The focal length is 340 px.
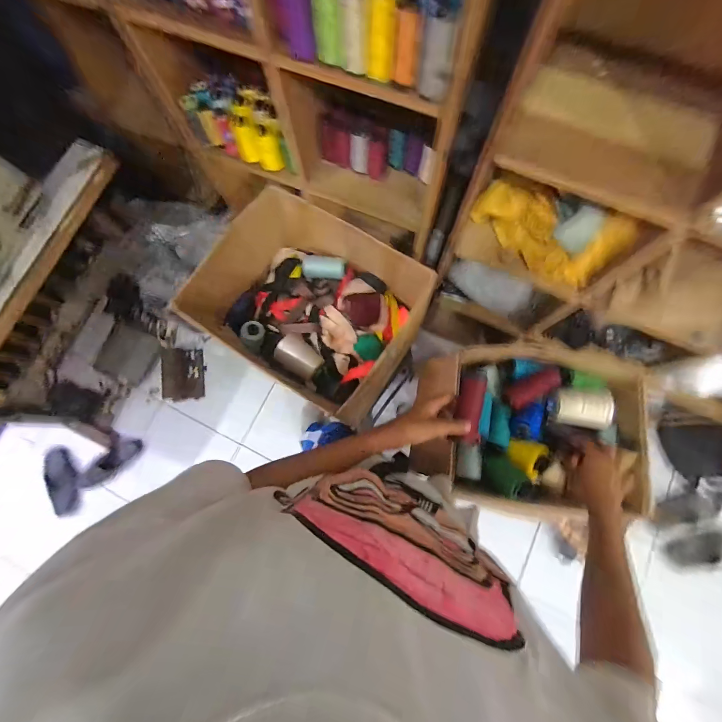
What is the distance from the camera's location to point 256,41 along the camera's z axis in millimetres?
583

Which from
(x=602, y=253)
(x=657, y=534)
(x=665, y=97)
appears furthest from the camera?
(x=657, y=534)

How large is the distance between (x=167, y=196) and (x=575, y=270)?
1.387 m

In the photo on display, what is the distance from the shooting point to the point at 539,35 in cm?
43.4

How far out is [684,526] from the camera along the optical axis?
130.4 centimetres

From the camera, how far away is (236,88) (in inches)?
33.83

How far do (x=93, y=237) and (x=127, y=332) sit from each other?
385mm

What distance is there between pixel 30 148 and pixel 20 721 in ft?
4.407

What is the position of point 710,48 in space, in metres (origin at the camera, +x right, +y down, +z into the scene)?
(0.531, -0.474, 0.510)

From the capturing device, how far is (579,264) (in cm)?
75.0

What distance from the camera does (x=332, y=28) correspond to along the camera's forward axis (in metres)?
0.529

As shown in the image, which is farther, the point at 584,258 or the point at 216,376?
the point at 216,376

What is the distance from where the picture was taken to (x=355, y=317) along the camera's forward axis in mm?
848

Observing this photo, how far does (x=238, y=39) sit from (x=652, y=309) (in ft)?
3.293

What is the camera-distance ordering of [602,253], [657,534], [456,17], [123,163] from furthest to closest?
[657,534], [123,163], [602,253], [456,17]

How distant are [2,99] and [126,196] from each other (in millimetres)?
390

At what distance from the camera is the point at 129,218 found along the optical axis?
4.061 feet

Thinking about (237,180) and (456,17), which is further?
(237,180)

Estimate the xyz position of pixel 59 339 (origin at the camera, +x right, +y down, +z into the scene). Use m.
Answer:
(-1.301, -0.093, 1.447)

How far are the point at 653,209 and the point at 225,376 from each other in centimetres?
157.0

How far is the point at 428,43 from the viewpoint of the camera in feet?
1.611

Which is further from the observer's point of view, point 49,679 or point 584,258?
point 584,258

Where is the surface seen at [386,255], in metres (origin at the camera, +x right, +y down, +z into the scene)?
(0.058, -0.239, 0.757)
